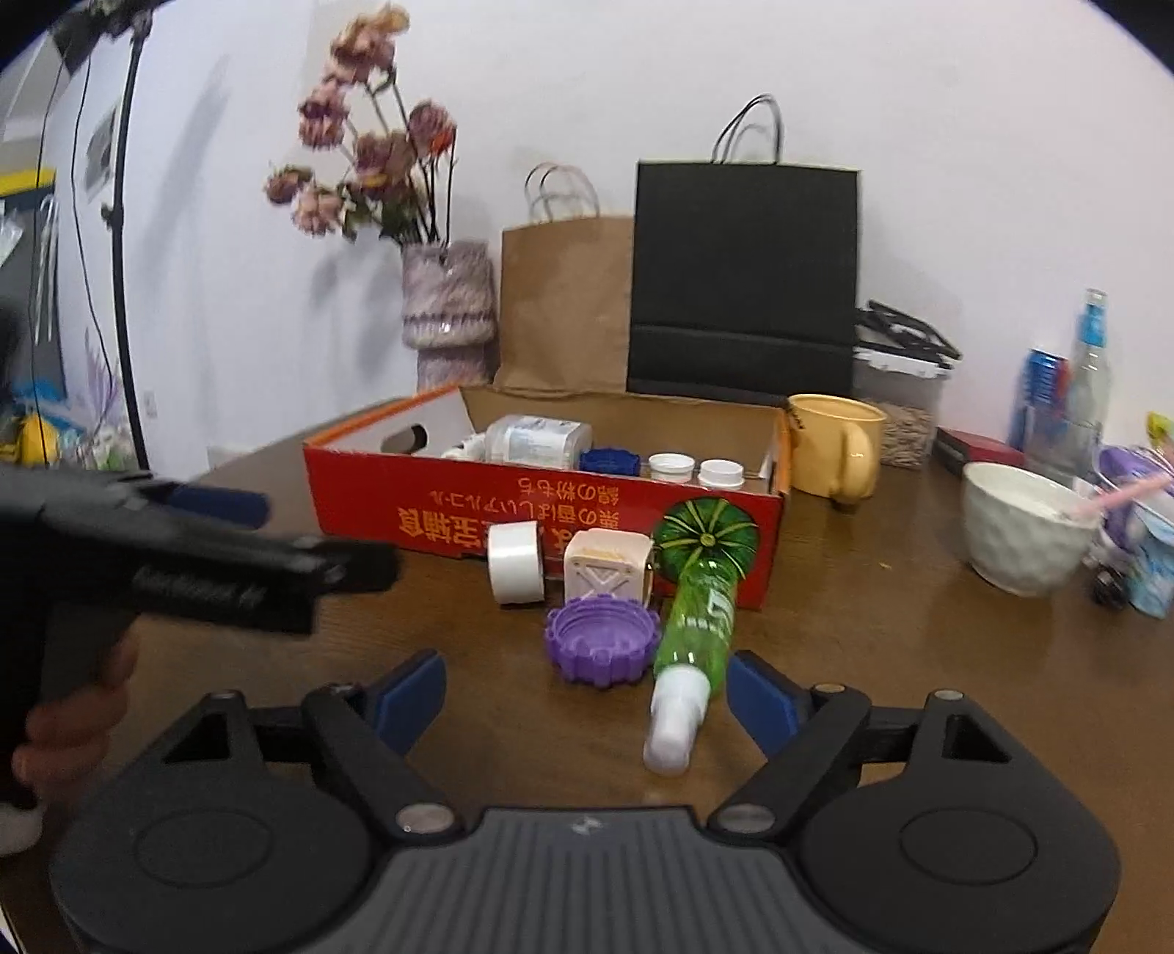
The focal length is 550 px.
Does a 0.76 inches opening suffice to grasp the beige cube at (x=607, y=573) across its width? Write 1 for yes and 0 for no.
0
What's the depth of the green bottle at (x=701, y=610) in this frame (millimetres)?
249 millimetres
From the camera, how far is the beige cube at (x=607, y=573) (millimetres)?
279 millimetres
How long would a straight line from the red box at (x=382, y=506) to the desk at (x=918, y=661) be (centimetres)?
34.5 centimetres
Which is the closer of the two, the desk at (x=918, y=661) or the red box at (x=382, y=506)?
the desk
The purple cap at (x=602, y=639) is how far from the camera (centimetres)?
24.8 centimetres
